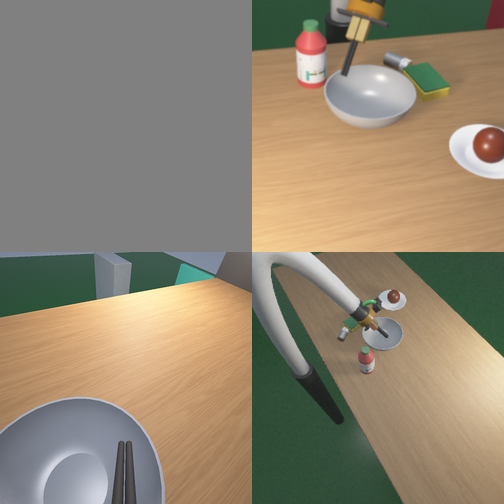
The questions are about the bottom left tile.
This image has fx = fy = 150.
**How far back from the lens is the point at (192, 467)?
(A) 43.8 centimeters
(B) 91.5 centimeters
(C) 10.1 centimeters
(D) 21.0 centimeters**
D

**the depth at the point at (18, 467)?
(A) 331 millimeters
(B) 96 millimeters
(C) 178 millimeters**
C

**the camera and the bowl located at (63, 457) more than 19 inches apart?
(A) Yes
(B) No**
B

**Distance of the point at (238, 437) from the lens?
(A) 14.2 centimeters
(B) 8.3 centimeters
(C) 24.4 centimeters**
C

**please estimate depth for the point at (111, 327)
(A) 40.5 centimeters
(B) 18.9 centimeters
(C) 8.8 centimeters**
A

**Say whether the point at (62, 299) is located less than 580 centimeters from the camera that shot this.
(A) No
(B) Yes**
B

